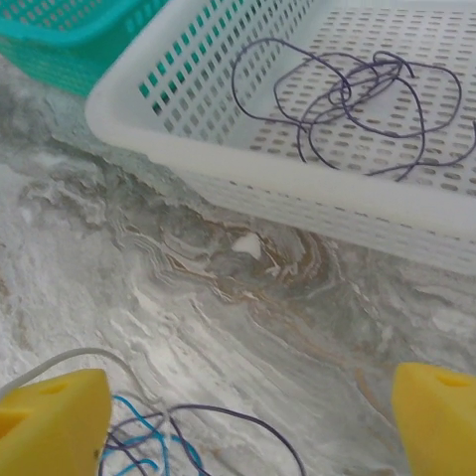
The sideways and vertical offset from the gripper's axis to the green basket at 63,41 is 12.5 cm left and 8.2 cm up.
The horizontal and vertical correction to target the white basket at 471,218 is 7.5 cm right and 2.2 cm up.
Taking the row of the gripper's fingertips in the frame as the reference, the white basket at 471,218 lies above it.
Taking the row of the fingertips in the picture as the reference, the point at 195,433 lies below it.
